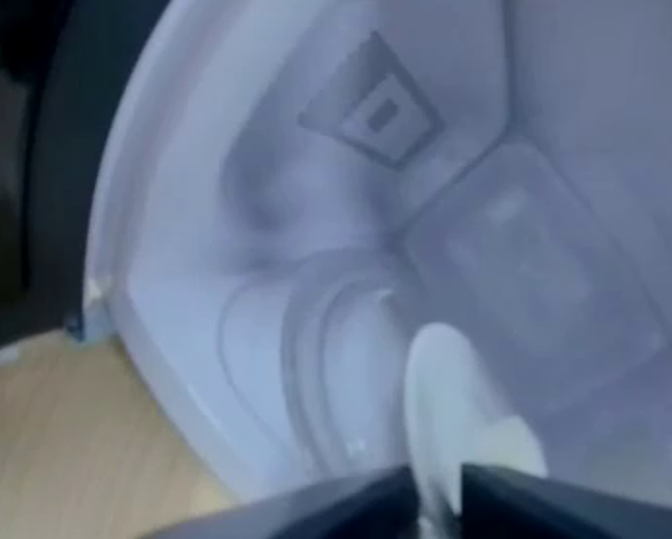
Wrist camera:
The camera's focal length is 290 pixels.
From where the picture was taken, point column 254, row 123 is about 0.089 metres away.
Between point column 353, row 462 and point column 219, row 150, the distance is 0.112 metres.
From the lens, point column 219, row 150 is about 0.088 metres away.
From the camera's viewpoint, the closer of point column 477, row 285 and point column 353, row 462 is point column 353, row 462.
